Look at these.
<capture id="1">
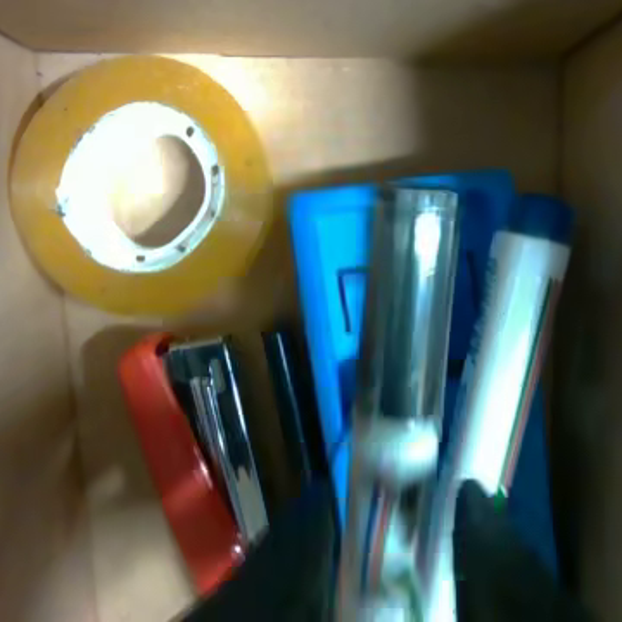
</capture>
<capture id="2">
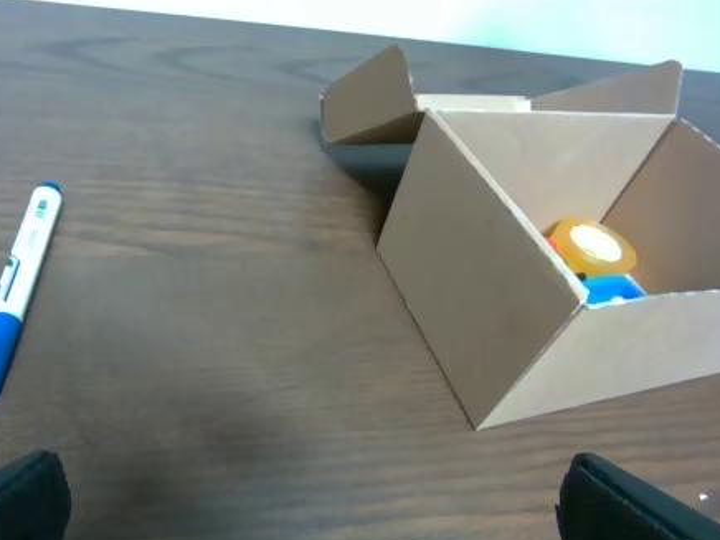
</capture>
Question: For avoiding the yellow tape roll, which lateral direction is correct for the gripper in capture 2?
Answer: left

